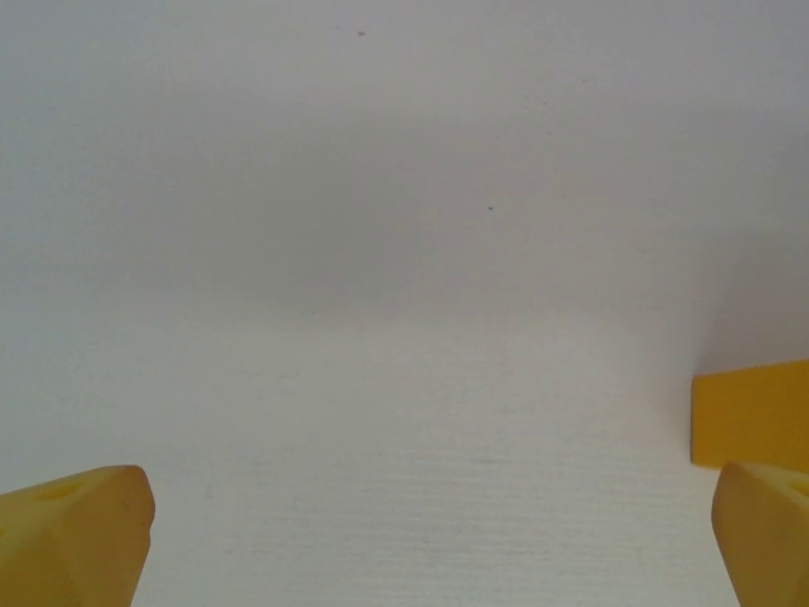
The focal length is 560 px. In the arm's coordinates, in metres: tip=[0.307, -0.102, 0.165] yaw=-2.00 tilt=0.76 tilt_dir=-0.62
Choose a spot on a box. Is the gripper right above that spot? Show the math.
Box: at (786, 416)
Spot straight below the gripper: (358, 470)
Offset right in the image ≈ 0.144 m
Offset up in the image ≈ 0.019 m
Image right, in the arm's axes = (cos(yaw), sin(yaw)) = (cos(-2.00), sin(-2.00)) = (-0.416, -0.909)
Image up, in the arm's axes = (-sin(yaw), cos(yaw)) = (0.909, -0.416)
Move = offset right · image right + offset up · image up = 0.144 · (-0.416, -0.909) + 0.019 · (0.909, -0.416) = (-0.043, -0.139) m
Target = tip + move = (0.307, -0.102) + (-0.043, -0.139) = (0.264, -0.241) m
Length of the move = √((-0.043)² + (-0.139)²) = 0.145 m
Lined up (within 0.02 m)? 0.145 ≥ 0.02, so no
